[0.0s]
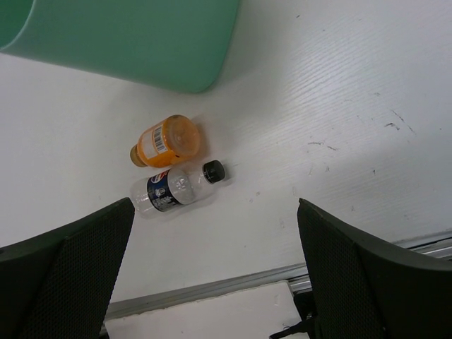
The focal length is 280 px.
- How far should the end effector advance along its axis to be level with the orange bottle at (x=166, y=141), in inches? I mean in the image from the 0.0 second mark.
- 7.0 inches.
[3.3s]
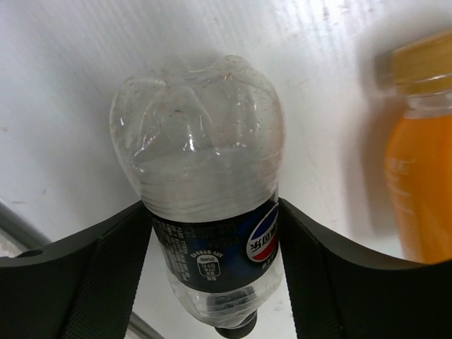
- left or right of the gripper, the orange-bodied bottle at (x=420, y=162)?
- Right.
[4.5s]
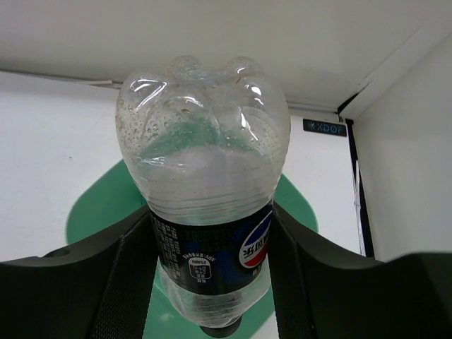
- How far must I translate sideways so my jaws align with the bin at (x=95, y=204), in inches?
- Left: 5.0 inches.
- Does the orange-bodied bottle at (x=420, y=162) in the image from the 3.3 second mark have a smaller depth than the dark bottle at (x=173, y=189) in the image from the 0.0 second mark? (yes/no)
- Yes.
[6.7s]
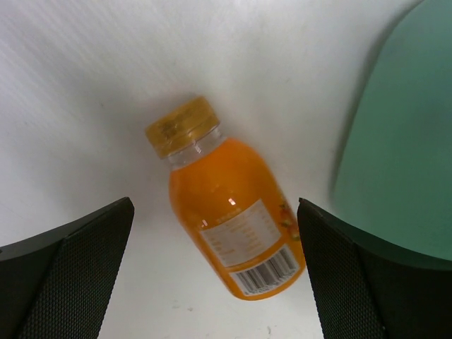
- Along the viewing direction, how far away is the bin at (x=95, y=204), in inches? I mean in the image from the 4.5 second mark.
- 11.0 inches.
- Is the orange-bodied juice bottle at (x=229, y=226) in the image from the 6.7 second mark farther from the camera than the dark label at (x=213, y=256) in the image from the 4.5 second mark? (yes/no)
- Yes.
